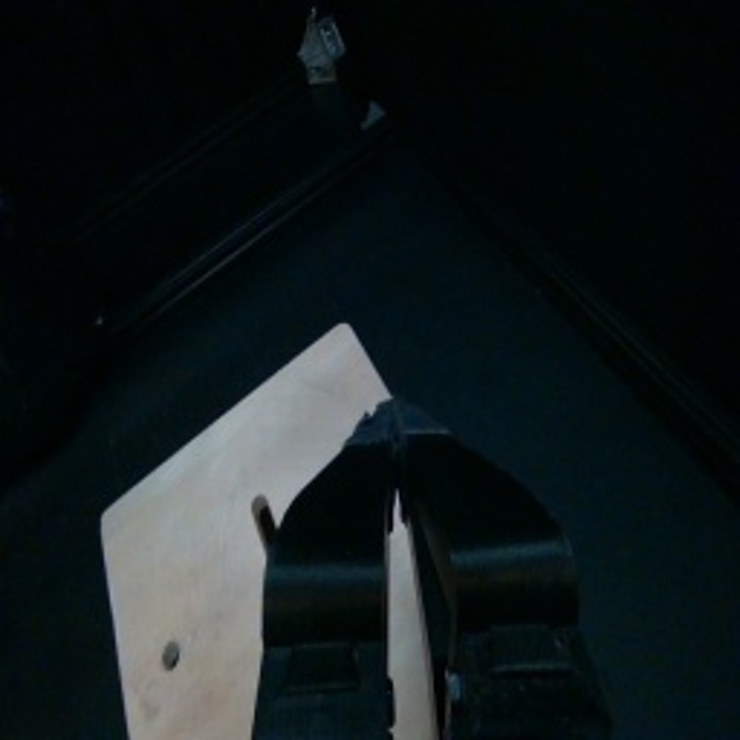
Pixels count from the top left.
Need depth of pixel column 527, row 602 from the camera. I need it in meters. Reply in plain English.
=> The camera sees pixel column 527, row 602 at a depth of 0.071 m.
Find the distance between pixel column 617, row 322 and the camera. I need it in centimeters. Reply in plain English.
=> Pixel column 617, row 322 appears at a camera distance of 30.0 cm.
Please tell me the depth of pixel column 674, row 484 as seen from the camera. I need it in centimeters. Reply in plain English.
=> Pixel column 674, row 484 sits 26.3 cm from the camera.
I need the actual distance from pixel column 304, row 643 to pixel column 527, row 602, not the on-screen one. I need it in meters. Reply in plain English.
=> Measured point to point, pixel column 304, row 643 and pixel column 527, row 602 are 0.035 m apart.
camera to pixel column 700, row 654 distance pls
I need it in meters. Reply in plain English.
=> The camera sees pixel column 700, row 654 at a depth of 0.223 m.
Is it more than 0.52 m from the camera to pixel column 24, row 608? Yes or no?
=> no
